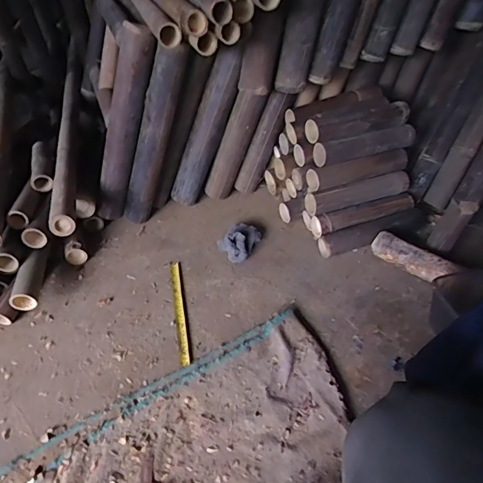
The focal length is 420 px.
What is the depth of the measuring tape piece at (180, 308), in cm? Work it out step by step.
Edges: (174, 262), (185, 366)
Physical span: about 24.2 cm
Span in the image = sqrt((185 - 174)^2 + (366 - 262)^2) = 105 px
Depth = focal length * physical span / span in the image = 420 * 24.2 / 105 = 96.8 cm
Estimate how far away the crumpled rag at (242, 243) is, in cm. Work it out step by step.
Edges: (228, 259), (258, 228)
Physical span: about 11.0 cm
Span in the image = sqrt((258 - 228)^2 + (259 - 228)^2) = 43 px
Depth = focal length * physical span / span in the image = 420 * 11.0 / 43 = 107.4 cm
